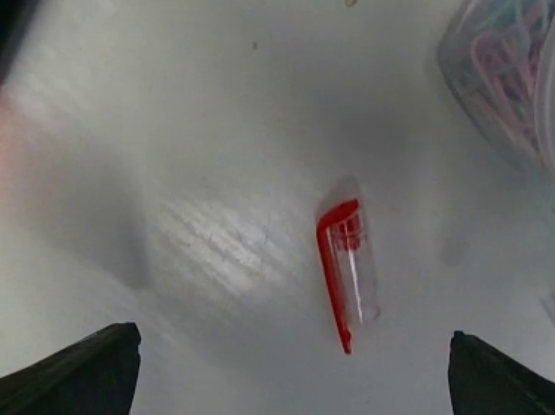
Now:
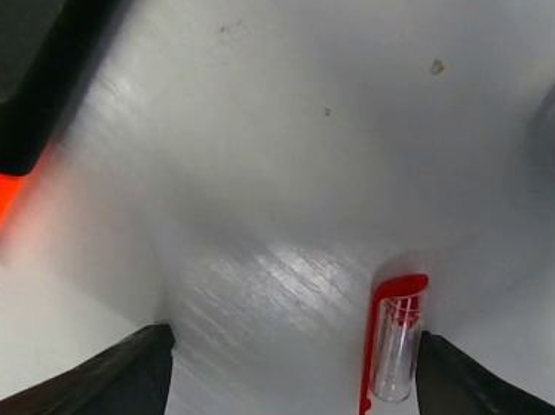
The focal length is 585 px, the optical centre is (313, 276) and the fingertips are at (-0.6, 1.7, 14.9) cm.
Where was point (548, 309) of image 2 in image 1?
[468, 230]
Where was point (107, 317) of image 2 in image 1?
[60, 262]
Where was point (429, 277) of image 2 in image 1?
[359, 202]
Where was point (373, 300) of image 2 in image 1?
[313, 229]
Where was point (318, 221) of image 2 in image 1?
[254, 153]
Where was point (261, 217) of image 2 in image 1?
[202, 151]
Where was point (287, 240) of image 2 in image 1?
[227, 174]
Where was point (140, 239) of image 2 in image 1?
[86, 179]
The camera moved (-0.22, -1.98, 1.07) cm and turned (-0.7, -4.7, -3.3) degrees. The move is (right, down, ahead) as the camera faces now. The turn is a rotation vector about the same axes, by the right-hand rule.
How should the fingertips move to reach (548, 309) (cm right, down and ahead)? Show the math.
In image 1: (468, 230)
Lens distortion: small
With the camera's turn undone = (468, 230) rotated by (0.7, 4.7, 3.3) degrees = (523, 232)
Shift in y = 232 - 309 = -77 px
Pixels from centre = 232 - 276 = -44 px
Depth = (focal length · move down - pixels from centre · move ahead) / shift = (585 · (-1.98) - (-44) · 1.07) / (-77) = (-1158.3 - (-47.08)) / (-77) = -1111.22 / (-77) = 14.4 cm
Right of the camera = (x - centre x) · depth / focal length = (548 - 313) · 14.4 / 585 = 5.8 cm
Down from the camera = (y - centre y) · depth / focal length = (309 - 276) · 14.4 / 585 = 0.8 cm
From the fingertips = (right, down, depth) - fingertips = (5.8, 0.8, 14.4) - (-0.6, 1.7, 14.9) = (6.4, -0.9, -0.5) cm
Would the fingertips close on that exact spot? no
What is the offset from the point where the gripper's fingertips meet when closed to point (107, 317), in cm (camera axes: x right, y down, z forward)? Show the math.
In image 1: (60, 262)
Lens distortion: small
With the camera's turn undone = (60, 262) rotated by (0.7, 4.7, 3.3) degrees = (116, 243)
Shift in y = 243 - 317 = -74 px
Pixels from centre = 243 - 276 = -33 px
Depth = (focal length · move down - pixels from centre · move ahead) / shift = (585 · (-1.98) - (-33) · 1.07) / (-74) = (-1158.3 - (-35.31)) / (-74) = -1122.99 / (-74) = 15.2 cm
Right of the camera = (x - centre x) · depth / focal length = (107 - 313) · 15.2 / 585 = -5.4 cm
Down from the camera = (y - centre y) · depth / focal length = (317 - 276) · 15.2 / 585 = 1.1 cm
From the fingertips = (right, down, depth) - fingertips = (-5.4, 1.1, 15.2) - (-0.6, 1.7, 14.9) = (-4.8, -0.6, 0.3) cm
Would the fingertips close on that exact spot? maybe
